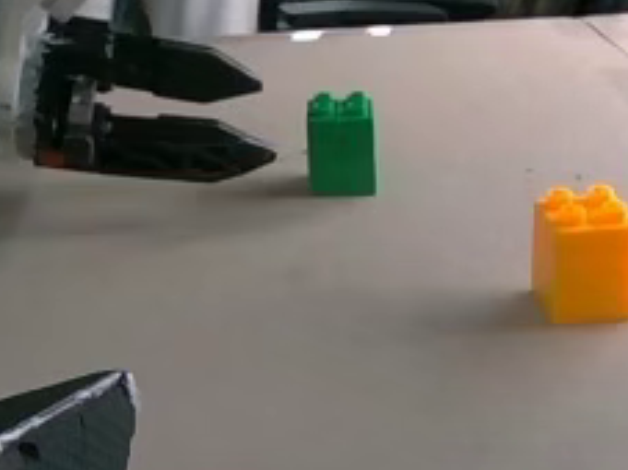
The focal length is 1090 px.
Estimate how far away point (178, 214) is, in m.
0.488
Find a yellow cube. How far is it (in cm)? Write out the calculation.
Pixel: (585, 230)
Edges: (586, 194), (586, 322)
Size in the image = 322 − 194 = 128 px
Real size ≈ 4.6 cm
Depth = focal length × real size ÷ size in the image = 1090 × 4.6 ÷ 128 = 39.2 cm
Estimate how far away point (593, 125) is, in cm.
58.8
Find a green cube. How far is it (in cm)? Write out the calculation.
Pixel: (338, 125)
Edges: (341, 100), (341, 194)
Size in the image = 194 − 100 = 94 px
Real size ≈ 4.2 cm
Depth = focal length × real size ÷ size in the image = 1090 × 4.2 ÷ 94 = 48.7 cm
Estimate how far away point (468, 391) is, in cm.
34.9
